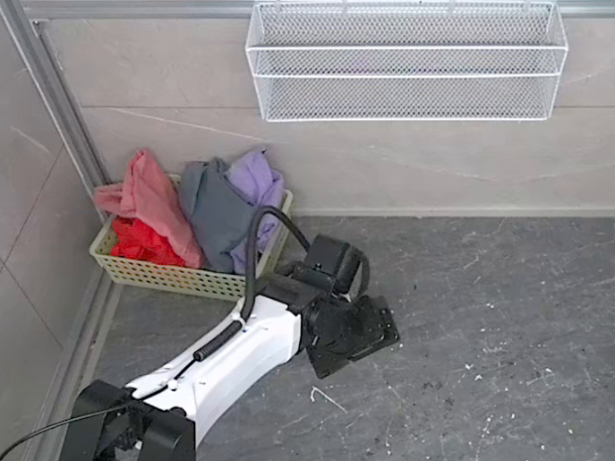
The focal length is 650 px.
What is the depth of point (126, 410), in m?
0.504
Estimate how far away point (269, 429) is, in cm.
96.1
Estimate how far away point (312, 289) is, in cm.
66.9
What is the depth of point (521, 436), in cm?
94.9
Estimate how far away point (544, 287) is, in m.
1.125
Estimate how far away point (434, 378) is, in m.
1.009
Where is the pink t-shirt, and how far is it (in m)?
(144, 194), 1.067 m
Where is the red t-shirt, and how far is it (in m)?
(130, 238), 1.011 m
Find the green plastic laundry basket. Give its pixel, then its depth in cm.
(190, 279), 106.5 cm
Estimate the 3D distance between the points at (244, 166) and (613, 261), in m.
0.662
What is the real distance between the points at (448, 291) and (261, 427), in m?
0.382
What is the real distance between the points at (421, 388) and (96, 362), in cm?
51.9
